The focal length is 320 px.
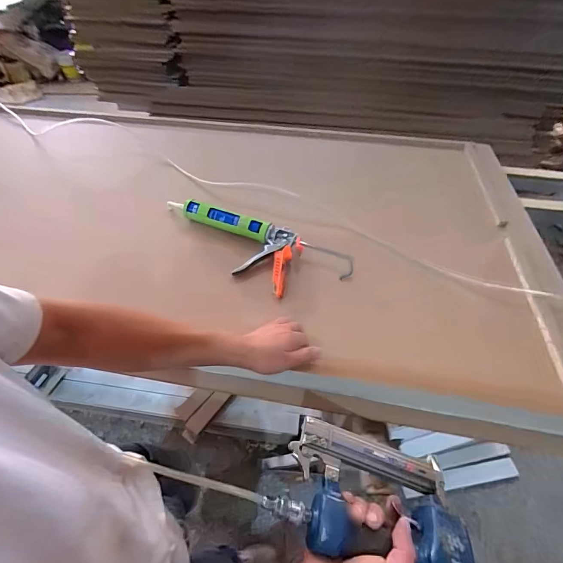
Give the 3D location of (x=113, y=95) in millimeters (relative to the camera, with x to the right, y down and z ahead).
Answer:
(-1138, -1258, 2103)

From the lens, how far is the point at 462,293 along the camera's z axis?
0.695m

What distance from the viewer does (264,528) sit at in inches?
44.59

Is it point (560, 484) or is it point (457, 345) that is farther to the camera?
point (560, 484)

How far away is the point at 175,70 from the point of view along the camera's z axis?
5.813 ft

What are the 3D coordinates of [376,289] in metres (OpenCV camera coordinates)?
(0.213, 0.018, 0.725)

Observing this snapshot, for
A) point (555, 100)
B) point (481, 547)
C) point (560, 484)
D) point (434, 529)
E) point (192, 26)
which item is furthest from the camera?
point (555, 100)

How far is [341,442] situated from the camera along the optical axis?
444mm

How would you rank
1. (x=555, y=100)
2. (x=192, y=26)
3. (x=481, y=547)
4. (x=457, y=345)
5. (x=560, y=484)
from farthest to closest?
1. (x=555, y=100)
2. (x=192, y=26)
3. (x=560, y=484)
4. (x=481, y=547)
5. (x=457, y=345)

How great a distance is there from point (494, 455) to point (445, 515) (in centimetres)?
116.5

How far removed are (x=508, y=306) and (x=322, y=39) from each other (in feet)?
5.589

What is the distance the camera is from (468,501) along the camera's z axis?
1.218 metres

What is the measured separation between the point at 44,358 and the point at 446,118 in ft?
6.847

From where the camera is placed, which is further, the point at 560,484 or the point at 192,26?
the point at 192,26

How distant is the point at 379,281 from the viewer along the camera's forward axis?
2.416 ft

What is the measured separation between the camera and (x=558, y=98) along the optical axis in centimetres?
169.6

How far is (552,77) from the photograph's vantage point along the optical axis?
1603mm

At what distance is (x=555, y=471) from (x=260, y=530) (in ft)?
3.777

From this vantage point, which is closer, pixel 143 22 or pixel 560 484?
pixel 560 484

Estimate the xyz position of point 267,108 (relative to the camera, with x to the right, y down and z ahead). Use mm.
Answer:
(-81, -986, 1797)

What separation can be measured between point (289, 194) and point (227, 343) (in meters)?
0.529

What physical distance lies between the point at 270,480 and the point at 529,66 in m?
2.200

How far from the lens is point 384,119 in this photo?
1.958 meters
